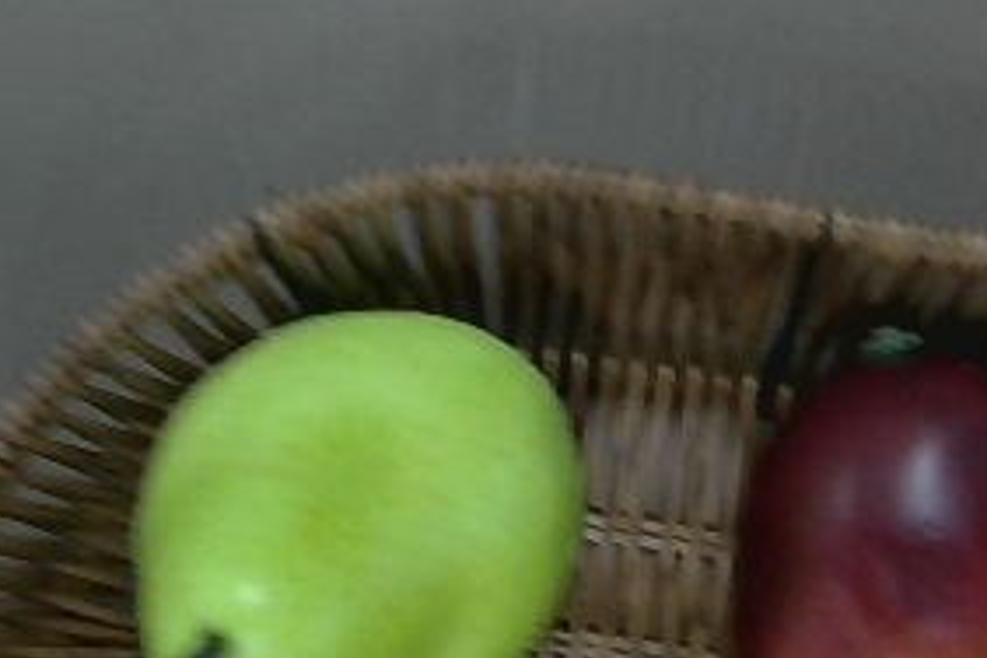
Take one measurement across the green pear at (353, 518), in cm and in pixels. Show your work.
Physical span ~ 7.0 cm
Endpoints: (130, 533), (581, 504)
Span in pixels = sqrt((581 - 130)**2 + (533 - 504)**2) = 452 px
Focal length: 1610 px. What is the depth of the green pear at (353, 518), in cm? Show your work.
Depth = focal length * physical span / span in pixels = 1610 * 7.0 / 452 = 24.9 cm
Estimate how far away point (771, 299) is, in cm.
27.2
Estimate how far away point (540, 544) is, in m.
0.249
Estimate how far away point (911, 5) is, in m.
0.308
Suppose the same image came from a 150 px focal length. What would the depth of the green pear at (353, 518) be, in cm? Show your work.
Depth = focal length * physical span / span in pixels = 150 * 7.0 / 452 = 2.3 cm
